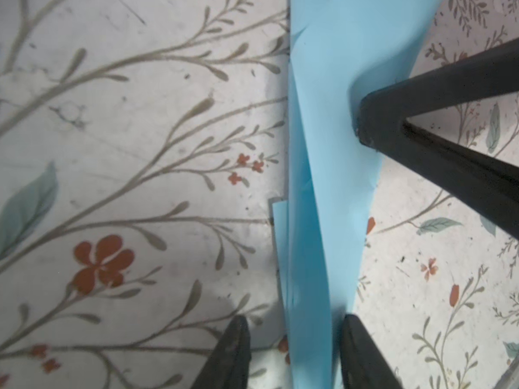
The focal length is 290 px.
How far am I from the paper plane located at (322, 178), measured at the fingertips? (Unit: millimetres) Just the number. 49
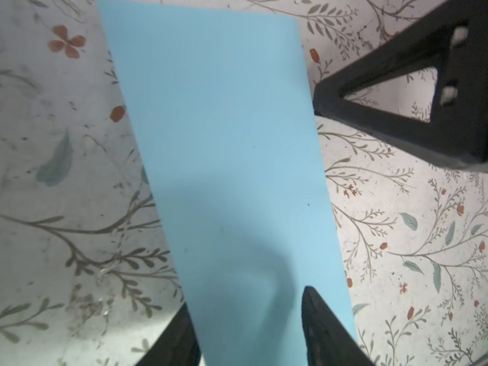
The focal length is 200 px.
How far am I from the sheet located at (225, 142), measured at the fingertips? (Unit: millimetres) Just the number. 69
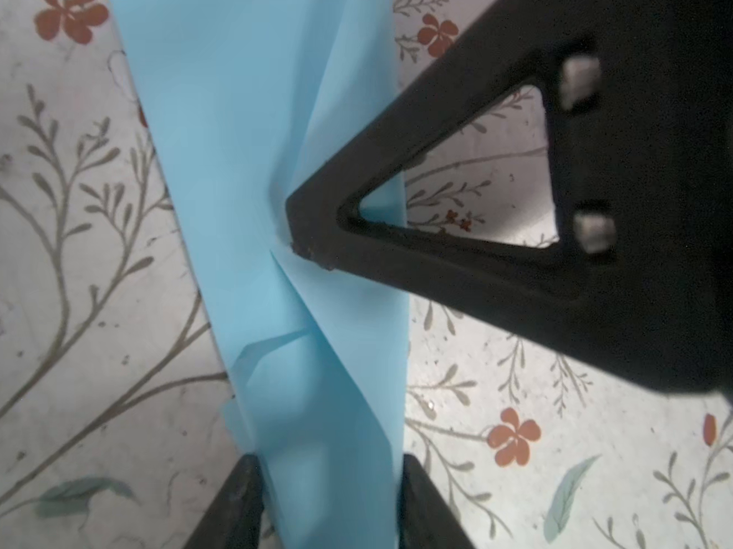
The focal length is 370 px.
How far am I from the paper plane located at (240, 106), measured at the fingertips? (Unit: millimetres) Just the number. 95
